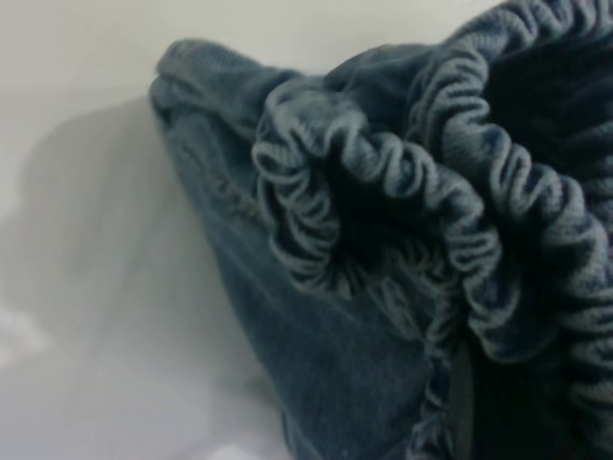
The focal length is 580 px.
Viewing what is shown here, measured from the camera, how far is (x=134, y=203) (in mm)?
328

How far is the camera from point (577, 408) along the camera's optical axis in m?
0.110

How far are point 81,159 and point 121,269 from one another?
2.44 inches

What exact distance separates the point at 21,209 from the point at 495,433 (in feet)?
0.905

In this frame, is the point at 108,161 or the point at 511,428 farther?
the point at 108,161

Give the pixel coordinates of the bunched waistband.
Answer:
[383,183]

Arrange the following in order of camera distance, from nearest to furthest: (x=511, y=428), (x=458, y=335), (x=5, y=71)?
1. (x=511, y=428)
2. (x=458, y=335)
3. (x=5, y=71)

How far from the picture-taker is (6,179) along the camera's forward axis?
0.294 m

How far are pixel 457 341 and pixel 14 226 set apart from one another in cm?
25.0

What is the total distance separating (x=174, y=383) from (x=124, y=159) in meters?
0.127

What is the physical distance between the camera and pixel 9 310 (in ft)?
0.943

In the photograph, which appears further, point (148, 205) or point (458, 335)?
point (148, 205)

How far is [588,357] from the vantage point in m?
0.107

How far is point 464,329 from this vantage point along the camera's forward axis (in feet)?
0.398

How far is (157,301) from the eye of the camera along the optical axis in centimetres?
33.1

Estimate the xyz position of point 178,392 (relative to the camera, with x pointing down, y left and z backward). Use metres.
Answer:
(0.087, 0.075, -0.329)

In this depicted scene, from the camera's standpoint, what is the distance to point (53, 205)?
305mm

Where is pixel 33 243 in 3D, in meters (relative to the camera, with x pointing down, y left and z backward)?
(0.003, 0.141, -0.298)
